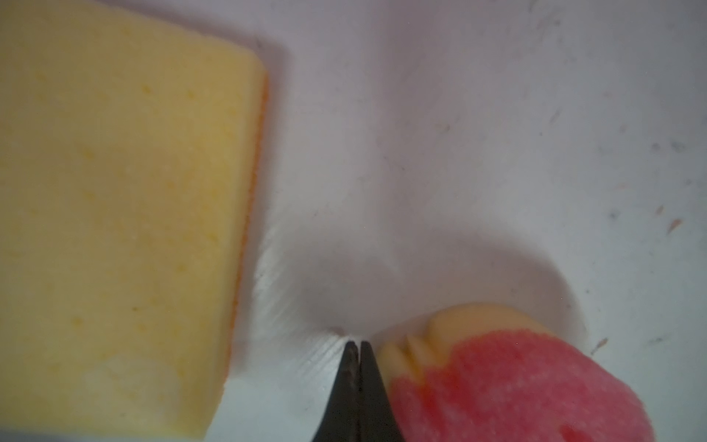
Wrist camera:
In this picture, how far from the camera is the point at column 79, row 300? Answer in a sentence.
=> The distance from the camera to the point at column 79, row 300 comes out to 6.7 centimetres.
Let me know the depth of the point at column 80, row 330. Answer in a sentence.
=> Along the camera's viewing axis, the point at column 80, row 330 is 6.9 centimetres out.
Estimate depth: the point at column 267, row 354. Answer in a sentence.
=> The camera sees the point at column 267, row 354 at a depth of 10.2 centimetres.
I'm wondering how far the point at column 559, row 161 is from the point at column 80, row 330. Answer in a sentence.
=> The straight-line distance between the point at column 80, row 330 and the point at column 559, row 161 is 16.9 centimetres.
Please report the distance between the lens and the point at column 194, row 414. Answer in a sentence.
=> Measured from the camera, the point at column 194, row 414 is 8.0 centimetres away.
